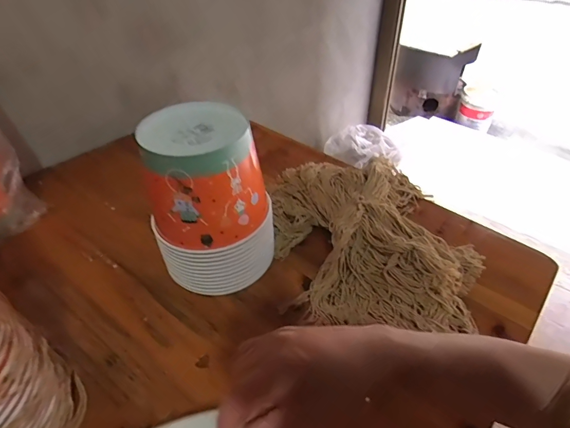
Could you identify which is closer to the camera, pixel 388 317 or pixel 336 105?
pixel 388 317

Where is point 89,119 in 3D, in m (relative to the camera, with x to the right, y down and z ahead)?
(-0.376, -0.184, 0.754)

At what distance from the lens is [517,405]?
1.010 feet

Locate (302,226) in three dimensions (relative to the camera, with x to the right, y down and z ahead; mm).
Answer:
(30, 21, 611)

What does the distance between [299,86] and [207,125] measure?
34.53 inches

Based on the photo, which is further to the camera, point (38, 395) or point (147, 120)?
point (147, 120)

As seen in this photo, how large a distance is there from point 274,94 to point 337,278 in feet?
2.805

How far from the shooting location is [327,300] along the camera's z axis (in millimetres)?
510

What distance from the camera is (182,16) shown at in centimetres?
89.3

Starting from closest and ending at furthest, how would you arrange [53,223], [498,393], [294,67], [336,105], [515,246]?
[498,393] < [515,246] < [53,223] < [294,67] < [336,105]

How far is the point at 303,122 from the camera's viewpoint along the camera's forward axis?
1386 millimetres

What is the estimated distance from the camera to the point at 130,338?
19.58 inches

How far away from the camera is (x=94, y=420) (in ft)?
1.377

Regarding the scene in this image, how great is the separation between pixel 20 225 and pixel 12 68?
26.2cm

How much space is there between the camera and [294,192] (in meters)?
0.659

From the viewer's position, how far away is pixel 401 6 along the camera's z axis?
1.334 m

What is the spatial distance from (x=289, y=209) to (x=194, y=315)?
0.775 ft

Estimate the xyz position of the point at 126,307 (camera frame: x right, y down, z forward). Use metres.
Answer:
(-0.215, 0.128, 0.529)

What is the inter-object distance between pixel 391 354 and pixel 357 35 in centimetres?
136.3

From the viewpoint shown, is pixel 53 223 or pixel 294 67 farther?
pixel 294 67

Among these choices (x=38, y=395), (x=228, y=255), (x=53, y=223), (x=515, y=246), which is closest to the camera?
(x=38, y=395)

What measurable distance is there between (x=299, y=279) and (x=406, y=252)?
0.163m

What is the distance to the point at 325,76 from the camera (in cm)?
138.1
